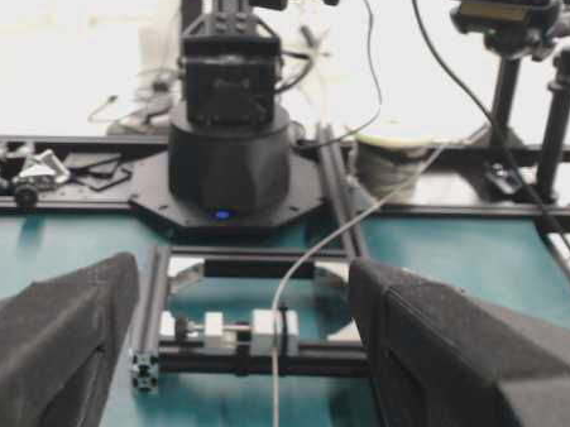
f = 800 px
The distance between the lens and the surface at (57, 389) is 0.111 meters.
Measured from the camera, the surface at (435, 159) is 0.970 meters away.
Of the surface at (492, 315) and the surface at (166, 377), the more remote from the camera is the surface at (166, 377).
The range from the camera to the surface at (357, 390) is 0.587 meters.
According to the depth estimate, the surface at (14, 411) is 0.093 meters from the camera.
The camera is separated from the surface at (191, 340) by 0.570 meters.
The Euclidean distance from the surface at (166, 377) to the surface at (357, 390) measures 0.140 meters.
